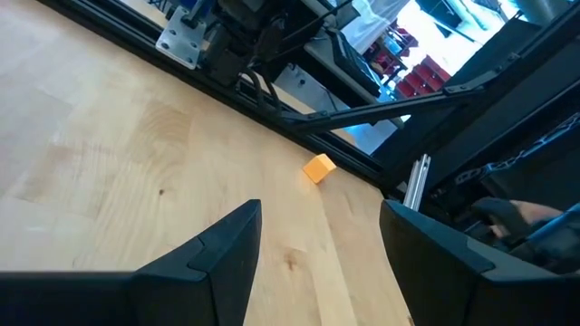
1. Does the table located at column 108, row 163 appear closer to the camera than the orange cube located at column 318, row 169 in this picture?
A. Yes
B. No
A. Yes
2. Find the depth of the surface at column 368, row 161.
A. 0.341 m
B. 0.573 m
B. 0.573 m
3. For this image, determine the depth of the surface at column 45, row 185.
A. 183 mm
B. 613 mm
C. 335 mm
A. 183 mm
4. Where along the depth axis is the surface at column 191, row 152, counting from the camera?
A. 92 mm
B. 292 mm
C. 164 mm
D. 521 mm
B. 292 mm
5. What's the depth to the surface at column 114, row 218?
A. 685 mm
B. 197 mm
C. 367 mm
B. 197 mm
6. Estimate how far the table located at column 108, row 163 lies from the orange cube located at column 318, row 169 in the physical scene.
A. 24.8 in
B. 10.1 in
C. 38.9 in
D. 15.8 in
B. 10.1 in
